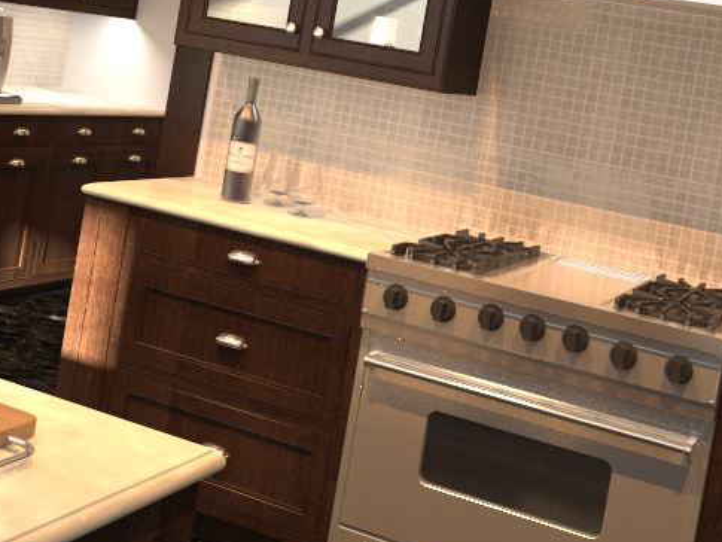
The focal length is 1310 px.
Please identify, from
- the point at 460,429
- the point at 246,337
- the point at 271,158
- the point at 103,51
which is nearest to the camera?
the point at 460,429

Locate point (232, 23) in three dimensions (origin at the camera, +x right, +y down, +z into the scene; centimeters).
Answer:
(-39, -75, 393)

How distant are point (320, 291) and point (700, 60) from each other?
1250 mm

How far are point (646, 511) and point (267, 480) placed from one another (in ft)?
3.38

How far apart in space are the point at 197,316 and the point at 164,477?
2100mm

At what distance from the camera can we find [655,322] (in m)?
3.13

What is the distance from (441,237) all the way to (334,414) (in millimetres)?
583

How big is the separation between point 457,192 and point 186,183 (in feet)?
2.80

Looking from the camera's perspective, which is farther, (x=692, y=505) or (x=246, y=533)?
(x=246, y=533)

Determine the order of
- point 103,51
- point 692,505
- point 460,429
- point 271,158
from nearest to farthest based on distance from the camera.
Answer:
point 692,505, point 460,429, point 271,158, point 103,51

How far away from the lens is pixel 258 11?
12.8ft

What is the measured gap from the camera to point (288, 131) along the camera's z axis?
4.22 metres

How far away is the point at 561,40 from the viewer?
3.83m

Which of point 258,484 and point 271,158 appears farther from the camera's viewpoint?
point 271,158

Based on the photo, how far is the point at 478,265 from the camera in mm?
3378

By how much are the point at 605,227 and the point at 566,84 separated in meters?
0.43

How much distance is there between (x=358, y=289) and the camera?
351 centimetres

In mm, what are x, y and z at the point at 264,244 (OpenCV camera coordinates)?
(-264, -72, 3613)

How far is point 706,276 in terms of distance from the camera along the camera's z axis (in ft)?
12.3

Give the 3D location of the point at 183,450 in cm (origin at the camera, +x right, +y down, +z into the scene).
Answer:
(-23, 23, 173)

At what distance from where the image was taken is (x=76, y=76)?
6914 mm

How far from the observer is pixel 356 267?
11.5 feet

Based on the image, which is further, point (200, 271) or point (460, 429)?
point (200, 271)
